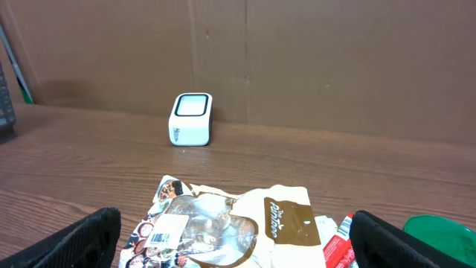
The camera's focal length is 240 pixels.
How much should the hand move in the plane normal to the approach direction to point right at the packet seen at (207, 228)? 36 mm to the left, then 156 mm down.
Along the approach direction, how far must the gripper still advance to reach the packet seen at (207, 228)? Approximately 147 mm.
